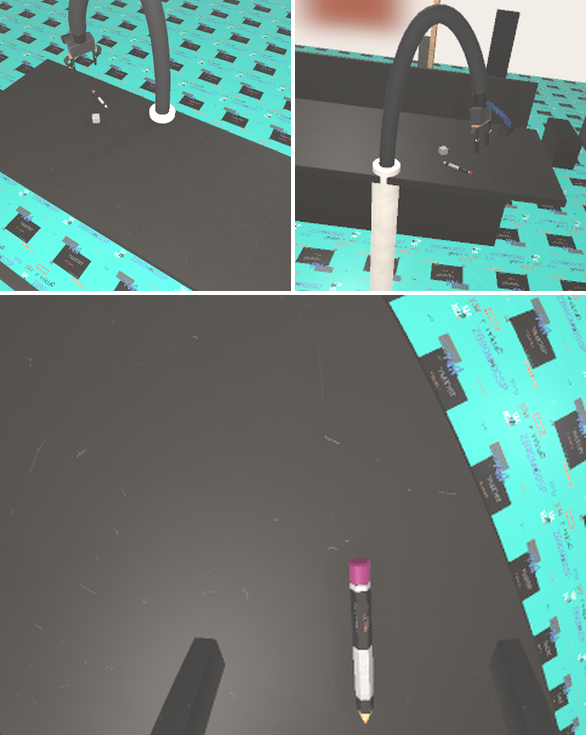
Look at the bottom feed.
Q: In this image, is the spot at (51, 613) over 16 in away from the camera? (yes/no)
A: no
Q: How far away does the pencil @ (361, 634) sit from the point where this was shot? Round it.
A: 7 in
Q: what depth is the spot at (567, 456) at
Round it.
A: 40 in
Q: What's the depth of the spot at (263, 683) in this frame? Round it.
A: 8 in
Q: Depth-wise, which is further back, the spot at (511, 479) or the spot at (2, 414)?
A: the spot at (511, 479)
